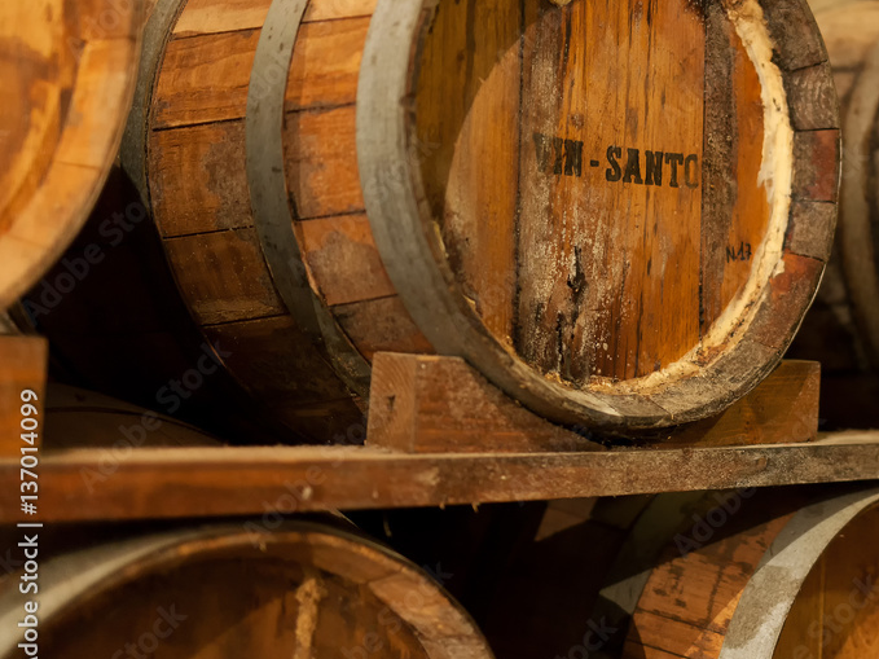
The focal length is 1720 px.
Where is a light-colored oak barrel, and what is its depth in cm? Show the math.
Position in the image: (491, 134)
Edges: (139, 108), (838, 170)
Apparent size = sqrt((838 - 139)**2 + (170 - 108)**2) = 702 px
True size ~ 60.0 cm
Depth = focal length * true size / apparent size = 1720 * 60.0 / 702 = 147.0 cm
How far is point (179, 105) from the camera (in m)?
1.459
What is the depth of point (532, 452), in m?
1.403
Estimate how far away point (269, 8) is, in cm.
143.3
